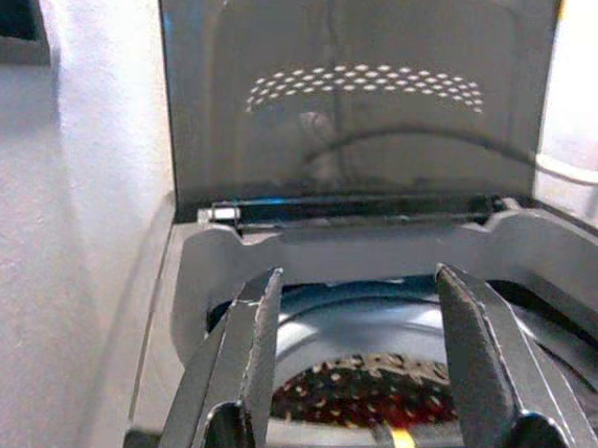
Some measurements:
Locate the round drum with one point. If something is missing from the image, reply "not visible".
(368,380)

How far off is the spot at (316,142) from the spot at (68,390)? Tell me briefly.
About 0.408 metres, straight-line.

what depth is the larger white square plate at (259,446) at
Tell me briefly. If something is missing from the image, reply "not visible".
not visible

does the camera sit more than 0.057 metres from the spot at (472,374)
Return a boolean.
True

